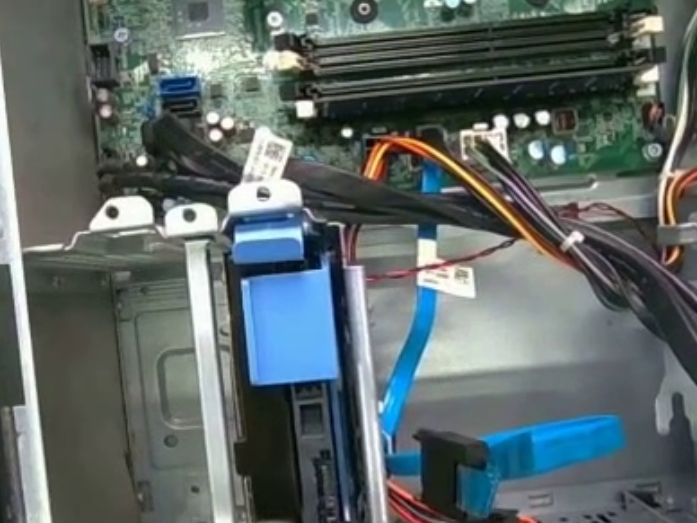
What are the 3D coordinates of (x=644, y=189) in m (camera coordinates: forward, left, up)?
(0.321, -0.129, 0.031)

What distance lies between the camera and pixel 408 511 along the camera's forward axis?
185 mm

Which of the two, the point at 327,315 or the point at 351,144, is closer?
the point at 327,315

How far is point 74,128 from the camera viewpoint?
26.9cm

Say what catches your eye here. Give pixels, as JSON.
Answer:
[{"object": "blue flat disk wire", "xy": [530, 443]}]

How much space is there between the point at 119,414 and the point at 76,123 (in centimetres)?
12.2

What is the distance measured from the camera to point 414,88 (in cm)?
29.5

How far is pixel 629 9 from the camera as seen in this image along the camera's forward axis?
0.31m

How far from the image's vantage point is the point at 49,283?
0.23 metres

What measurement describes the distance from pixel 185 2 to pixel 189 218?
17.7cm

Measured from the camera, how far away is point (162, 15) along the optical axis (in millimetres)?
308

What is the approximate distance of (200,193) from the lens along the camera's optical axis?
252 mm

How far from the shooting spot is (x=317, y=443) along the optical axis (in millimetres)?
172

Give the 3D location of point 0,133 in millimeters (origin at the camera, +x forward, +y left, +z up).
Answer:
(156, 78, 29)

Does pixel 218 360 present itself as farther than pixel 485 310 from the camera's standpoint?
No

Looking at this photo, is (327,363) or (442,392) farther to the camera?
(442,392)

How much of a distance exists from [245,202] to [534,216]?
0.423ft
